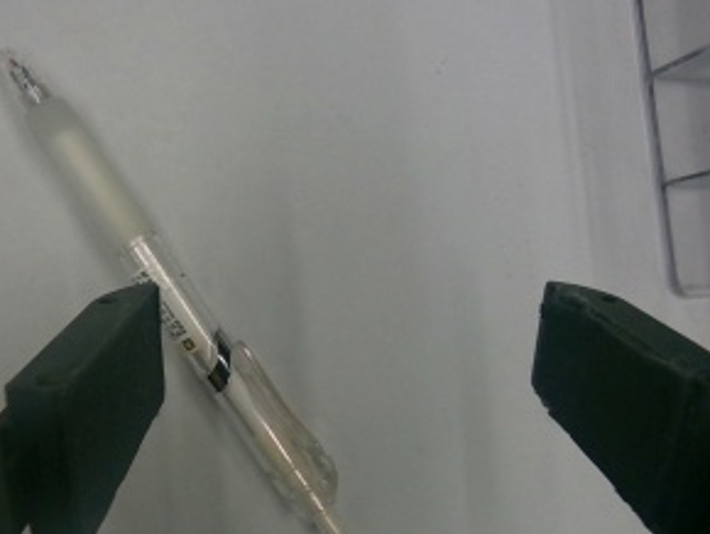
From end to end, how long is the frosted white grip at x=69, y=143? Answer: 0.039 metres
